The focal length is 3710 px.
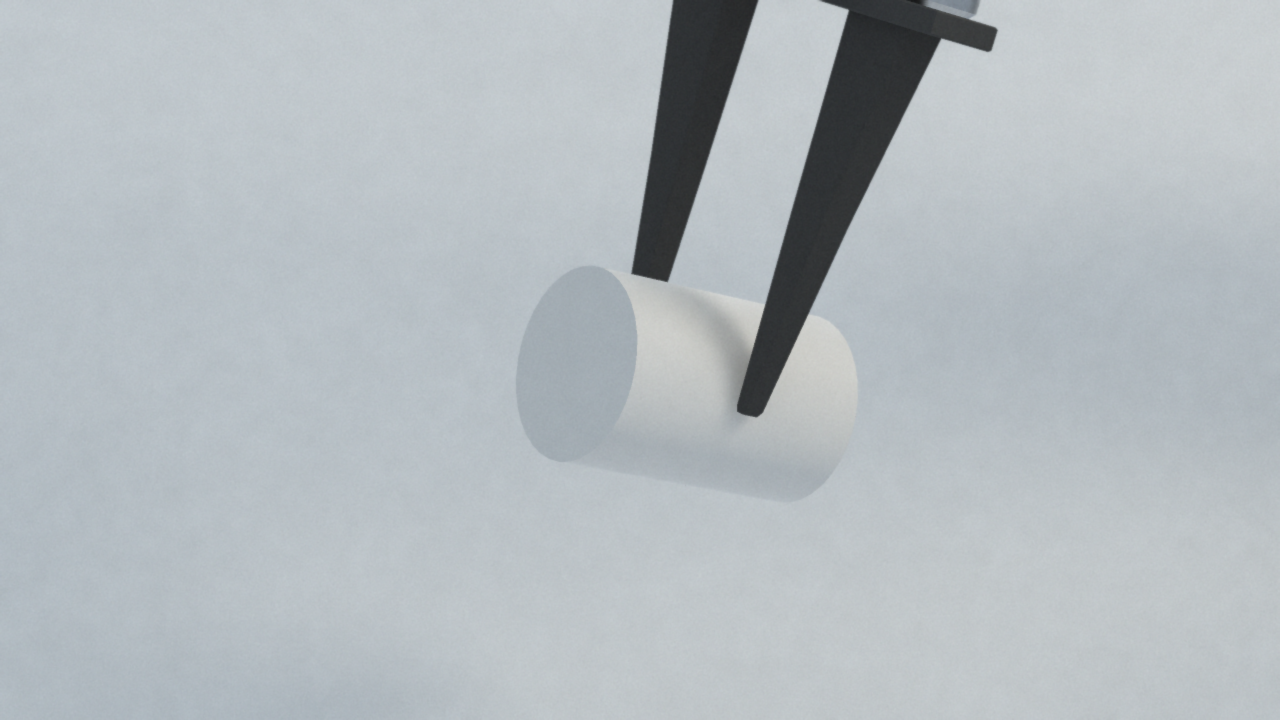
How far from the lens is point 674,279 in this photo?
3.696 feet

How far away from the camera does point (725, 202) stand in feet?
3.808

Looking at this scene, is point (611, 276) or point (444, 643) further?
point (444, 643)

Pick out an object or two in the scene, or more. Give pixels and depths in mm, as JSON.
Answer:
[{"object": "cylinder", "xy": [679, 388], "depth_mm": 873}]

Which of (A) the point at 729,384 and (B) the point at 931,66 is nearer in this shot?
(A) the point at 729,384

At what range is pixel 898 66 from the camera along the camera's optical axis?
0.857 m

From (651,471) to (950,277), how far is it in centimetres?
26.0

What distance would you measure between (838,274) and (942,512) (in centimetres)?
12.0

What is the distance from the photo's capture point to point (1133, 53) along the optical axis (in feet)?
4.042

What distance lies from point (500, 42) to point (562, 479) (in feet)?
0.790

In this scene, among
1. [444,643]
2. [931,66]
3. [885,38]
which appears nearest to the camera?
[885,38]

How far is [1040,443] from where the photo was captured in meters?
1.058

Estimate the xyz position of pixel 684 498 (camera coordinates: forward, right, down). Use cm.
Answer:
(103.9, 1.2, 3.9)

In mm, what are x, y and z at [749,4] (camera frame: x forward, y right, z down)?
(914, 27, -88)

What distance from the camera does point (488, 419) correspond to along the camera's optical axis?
1069 mm

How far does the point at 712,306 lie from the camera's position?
2.920 ft

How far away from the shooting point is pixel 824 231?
2.852ft

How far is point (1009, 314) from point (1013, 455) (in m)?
0.070
